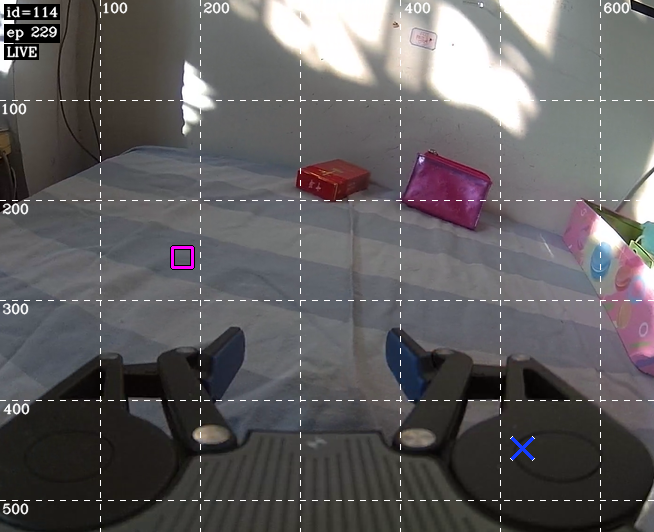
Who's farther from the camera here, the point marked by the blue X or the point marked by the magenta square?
The point marked by the magenta square
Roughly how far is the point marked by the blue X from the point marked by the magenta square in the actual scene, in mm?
About 261mm
